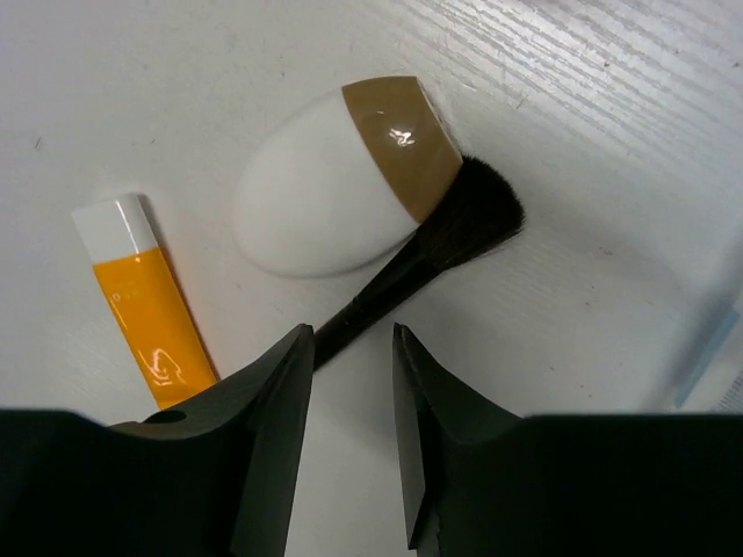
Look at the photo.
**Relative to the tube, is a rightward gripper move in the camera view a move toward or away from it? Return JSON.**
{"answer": "away from"}

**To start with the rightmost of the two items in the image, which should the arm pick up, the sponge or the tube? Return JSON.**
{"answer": "the sponge"}

